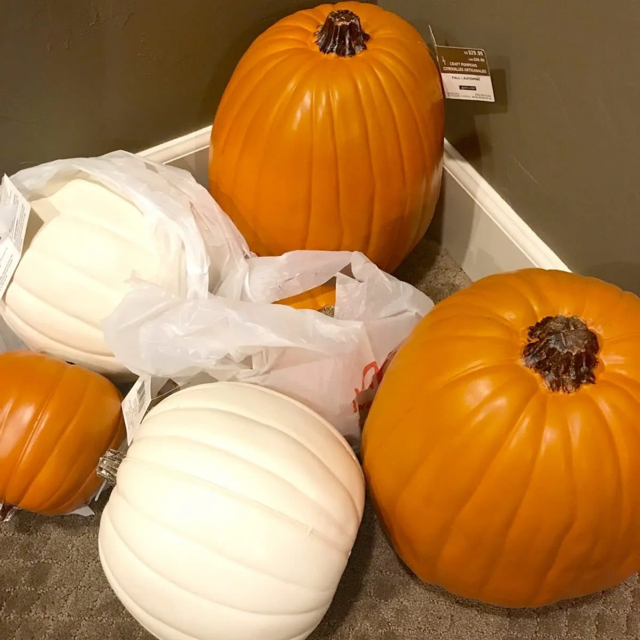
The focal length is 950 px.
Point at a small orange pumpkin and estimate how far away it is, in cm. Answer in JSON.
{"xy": [312, 298], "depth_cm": 112.5}
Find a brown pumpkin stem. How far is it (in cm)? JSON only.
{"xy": [562, 352], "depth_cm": 82.6}
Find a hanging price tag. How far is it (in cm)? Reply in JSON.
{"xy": [464, 73], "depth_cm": 112.7}
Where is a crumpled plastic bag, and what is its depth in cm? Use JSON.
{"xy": [271, 328], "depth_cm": 102.1}
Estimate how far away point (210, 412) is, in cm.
95.8
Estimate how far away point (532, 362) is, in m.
0.848
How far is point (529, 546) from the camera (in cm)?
87.5
